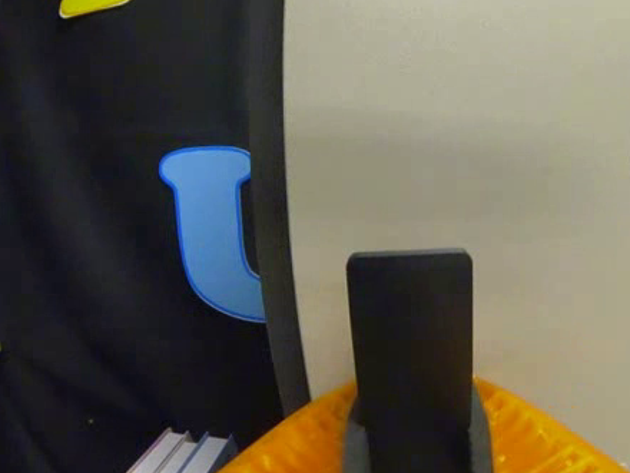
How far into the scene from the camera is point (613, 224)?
0.139 m

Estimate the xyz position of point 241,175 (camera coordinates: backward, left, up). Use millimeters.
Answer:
(-602, 98, 88)

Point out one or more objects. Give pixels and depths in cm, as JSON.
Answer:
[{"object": "white shoe cabinet door", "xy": [554, 82], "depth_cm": 13.3}, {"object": "black upright bar handle", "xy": [411, 340], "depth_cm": 12.0}]

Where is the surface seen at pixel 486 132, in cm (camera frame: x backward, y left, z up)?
(-14.1, -5.5, 3.8)

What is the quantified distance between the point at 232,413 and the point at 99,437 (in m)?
0.296

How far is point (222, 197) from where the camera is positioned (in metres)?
0.610

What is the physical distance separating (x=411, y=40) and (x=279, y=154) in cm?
6.2

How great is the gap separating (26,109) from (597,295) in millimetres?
831

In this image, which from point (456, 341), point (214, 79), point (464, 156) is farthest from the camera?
point (214, 79)

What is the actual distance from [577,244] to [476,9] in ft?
0.329

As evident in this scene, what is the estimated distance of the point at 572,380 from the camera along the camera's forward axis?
15.2 cm

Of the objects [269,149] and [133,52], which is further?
[133,52]

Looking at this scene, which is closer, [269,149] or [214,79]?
[269,149]

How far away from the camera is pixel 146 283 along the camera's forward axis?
661 mm

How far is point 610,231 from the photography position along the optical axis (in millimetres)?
140

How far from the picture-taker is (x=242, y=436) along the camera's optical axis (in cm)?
67.6

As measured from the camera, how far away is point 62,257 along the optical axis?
0.674 metres

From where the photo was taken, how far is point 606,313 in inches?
5.74
